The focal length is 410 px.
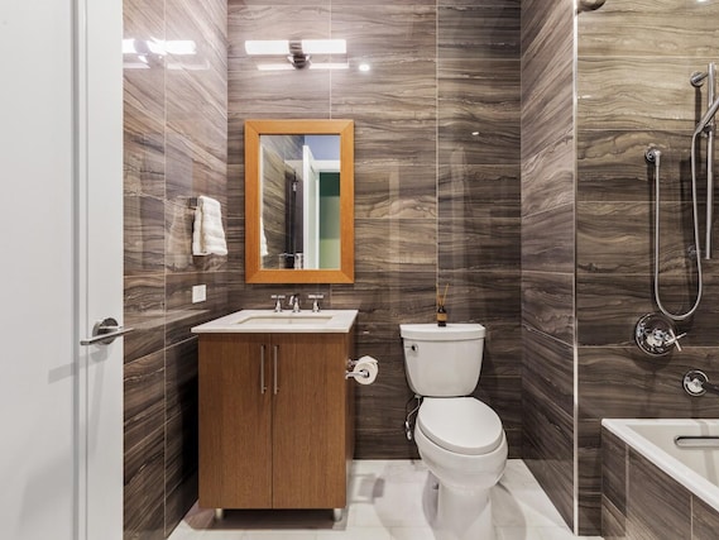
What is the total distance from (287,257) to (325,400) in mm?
938

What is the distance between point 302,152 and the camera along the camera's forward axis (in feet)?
7.70

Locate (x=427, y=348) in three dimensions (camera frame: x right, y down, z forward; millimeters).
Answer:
(351, 400, 2075)

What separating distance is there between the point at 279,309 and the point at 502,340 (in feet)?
4.18

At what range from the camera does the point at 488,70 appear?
2.31 metres

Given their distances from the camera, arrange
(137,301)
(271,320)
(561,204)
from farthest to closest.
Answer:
(271,320)
(561,204)
(137,301)

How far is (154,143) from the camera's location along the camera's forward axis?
1.58 metres

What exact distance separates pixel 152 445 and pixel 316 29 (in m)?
2.24

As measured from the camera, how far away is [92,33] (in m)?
0.94

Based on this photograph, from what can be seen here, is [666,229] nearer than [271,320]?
Yes

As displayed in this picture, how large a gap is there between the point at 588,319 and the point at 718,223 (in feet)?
2.11

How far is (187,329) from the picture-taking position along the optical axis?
6.13 ft

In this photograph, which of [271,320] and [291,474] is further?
[271,320]

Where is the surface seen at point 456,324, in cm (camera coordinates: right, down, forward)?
(55, 31, 230)

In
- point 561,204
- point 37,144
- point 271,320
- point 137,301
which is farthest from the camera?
point 271,320

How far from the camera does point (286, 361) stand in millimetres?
1716

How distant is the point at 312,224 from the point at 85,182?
4.77ft

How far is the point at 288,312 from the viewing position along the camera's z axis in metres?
2.24

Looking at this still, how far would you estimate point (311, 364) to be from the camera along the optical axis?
1715mm

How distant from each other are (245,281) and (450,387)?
127cm

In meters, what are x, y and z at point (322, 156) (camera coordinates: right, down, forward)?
(-0.21, -0.65, 2.34)

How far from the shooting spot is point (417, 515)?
180 cm

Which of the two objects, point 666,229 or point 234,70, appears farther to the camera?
point 234,70
